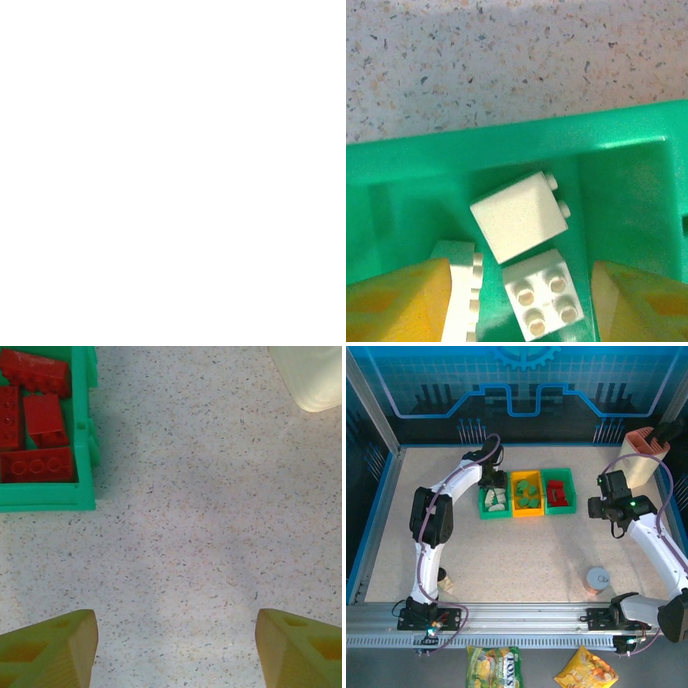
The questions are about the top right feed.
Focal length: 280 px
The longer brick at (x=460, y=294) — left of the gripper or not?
Yes.
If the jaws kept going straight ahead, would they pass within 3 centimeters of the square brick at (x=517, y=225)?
Yes.
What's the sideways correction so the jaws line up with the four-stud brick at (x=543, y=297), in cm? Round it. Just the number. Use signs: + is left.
-1
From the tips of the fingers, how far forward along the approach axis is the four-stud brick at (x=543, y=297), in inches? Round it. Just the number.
1
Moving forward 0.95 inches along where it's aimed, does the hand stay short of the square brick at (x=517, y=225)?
Yes.
